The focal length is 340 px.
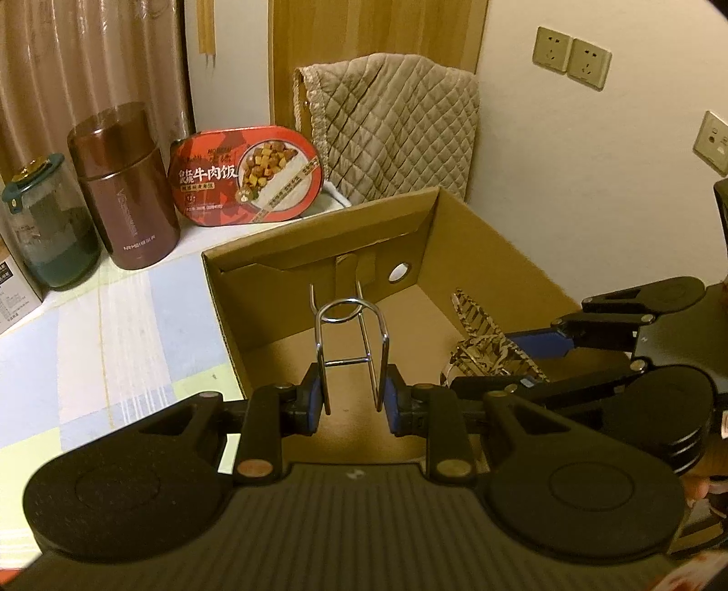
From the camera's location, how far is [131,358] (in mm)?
291

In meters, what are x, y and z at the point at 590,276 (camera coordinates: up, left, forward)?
(0.031, -0.529, 0.638)

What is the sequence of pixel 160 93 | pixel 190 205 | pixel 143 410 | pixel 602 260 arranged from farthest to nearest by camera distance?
pixel 160 93
pixel 602 260
pixel 190 205
pixel 143 410

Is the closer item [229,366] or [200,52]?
[229,366]

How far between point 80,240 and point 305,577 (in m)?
0.468

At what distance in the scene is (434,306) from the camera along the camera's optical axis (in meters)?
0.364

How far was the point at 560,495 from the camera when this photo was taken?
1.80 inches

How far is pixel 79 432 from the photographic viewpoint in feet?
0.741

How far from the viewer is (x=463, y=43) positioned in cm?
57.2

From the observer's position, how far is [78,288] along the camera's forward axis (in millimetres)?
341

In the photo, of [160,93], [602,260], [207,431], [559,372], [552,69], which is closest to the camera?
[207,431]

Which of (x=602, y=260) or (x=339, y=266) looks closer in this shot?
(x=339, y=266)

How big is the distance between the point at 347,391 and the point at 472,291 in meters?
0.146

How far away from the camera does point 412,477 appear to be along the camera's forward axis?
0.059m

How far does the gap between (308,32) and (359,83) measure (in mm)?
119

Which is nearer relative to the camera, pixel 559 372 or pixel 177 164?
pixel 559 372

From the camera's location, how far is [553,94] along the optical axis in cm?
53.1

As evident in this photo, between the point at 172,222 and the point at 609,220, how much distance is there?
0.781 meters

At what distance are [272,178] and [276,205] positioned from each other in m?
0.038

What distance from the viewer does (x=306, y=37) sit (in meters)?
0.410

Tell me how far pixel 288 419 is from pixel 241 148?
1.242ft

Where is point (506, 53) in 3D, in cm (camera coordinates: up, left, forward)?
(52.5, -33.2, 56.4)

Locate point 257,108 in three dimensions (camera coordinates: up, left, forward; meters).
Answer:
(0.320, 0.173, 0.520)
